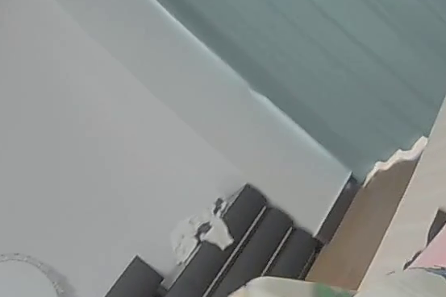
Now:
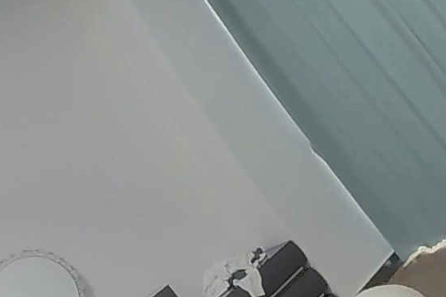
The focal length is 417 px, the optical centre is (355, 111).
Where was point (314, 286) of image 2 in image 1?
[279, 224]
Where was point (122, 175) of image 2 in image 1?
[67, 157]
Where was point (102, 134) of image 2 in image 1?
[37, 121]
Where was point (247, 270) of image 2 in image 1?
[211, 222]
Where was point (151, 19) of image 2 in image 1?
out of view
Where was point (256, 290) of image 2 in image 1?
[223, 240]
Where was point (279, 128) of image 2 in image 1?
[212, 74]
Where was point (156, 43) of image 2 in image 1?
[69, 15]
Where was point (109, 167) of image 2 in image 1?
[51, 152]
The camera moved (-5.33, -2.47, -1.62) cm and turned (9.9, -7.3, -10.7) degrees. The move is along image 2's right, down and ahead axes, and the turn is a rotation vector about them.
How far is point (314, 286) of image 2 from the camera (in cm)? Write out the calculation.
Same point in image 1: (279, 224)
Lens distortion: too large to triangulate
Estimated depth ≈ 208.3 cm
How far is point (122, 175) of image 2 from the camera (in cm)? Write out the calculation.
Same point in image 1: (67, 157)
Lens distortion: too large to triangulate
Estimated depth ≈ 208.2 cm
